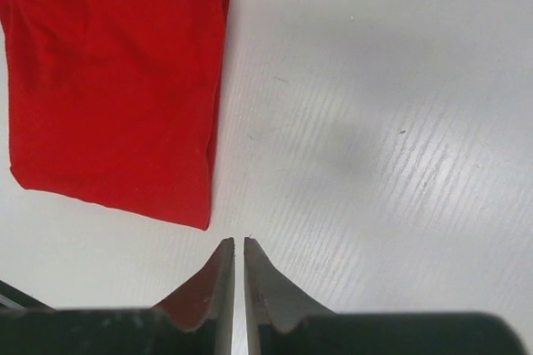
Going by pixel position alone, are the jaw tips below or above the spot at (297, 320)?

above

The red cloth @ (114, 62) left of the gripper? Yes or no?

yes

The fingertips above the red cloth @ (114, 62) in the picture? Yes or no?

no

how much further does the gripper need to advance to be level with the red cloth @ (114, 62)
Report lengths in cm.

15.0 centimeters

